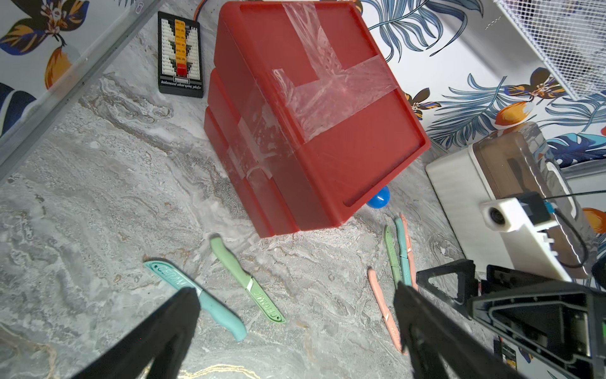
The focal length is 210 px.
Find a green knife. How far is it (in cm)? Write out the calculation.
Location: (224, 254)
Edge pixels: (211, 238), (281, 323)
Span in the image = √((281 - 211)² + (323 - 238)²) = 110 px
True span ≈ 16.8 cm
Distance = focal length · true span / span in the image = 210 · 16.8 / 110 = 32.1 cm
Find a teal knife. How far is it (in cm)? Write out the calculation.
Location: (161, 267)
Edge pixels: (153, 260), (246, 335)
Span in the image = √((246 - 153)² + (335 - 260)²) = 119 px
True span ≈ 16.4 cm
Distance = focal length · true span / span in the image = 210 · 16.4 / 119 = 28.9 cm
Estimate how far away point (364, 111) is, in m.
0.232
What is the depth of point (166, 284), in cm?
28.9
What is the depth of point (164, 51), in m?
0.356
